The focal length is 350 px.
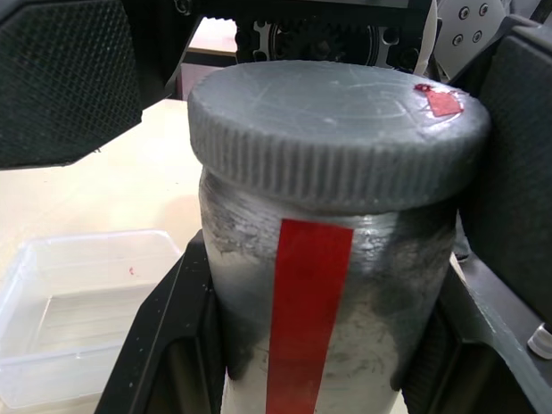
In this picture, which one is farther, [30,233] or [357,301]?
[30,233]

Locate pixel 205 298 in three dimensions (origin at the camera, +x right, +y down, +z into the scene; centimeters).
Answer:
(-1.3, 1.6, 6.3)

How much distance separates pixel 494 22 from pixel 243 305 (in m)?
0.201

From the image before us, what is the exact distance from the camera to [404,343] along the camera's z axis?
62 millimetres

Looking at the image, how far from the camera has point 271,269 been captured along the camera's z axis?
0.055 meters

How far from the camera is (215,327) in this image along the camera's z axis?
66 mm

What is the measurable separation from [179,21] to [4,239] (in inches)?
12.97

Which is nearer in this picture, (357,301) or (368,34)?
(357,301)

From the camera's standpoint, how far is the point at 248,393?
71 mm

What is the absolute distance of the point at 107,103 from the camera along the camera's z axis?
65 millimetres

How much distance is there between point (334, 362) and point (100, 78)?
65 mm

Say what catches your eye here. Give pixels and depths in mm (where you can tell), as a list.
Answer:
- grey lid [336, 123]
- jar [329, 325]: 57 mm

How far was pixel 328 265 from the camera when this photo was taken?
0.176 ft

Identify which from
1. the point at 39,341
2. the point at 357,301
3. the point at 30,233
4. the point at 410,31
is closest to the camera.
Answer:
the point at 357,301

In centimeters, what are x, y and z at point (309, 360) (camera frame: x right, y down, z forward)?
(0.6, 2.7, 6.0)

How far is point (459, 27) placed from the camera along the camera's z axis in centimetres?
17.7

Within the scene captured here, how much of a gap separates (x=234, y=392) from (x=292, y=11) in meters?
0.093

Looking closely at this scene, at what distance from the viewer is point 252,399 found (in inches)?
2.78
